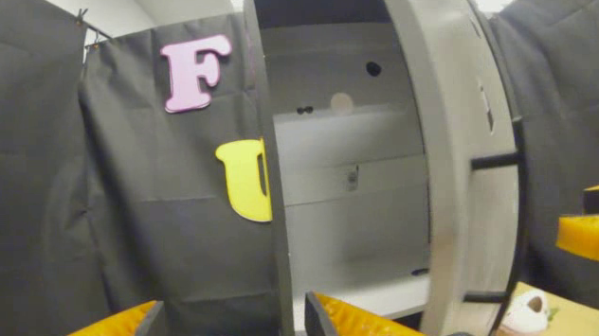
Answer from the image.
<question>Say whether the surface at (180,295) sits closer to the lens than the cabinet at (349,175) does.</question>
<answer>no</answer>
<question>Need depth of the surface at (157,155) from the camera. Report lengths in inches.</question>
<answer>39.6 in</answer>
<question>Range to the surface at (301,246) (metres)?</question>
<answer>0.684 m</answer>
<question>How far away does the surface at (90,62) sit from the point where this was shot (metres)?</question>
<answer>1.007 m</answer>
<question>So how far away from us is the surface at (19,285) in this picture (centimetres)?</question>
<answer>52.4 cm</answer>
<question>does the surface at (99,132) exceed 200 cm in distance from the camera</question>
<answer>no</answer>
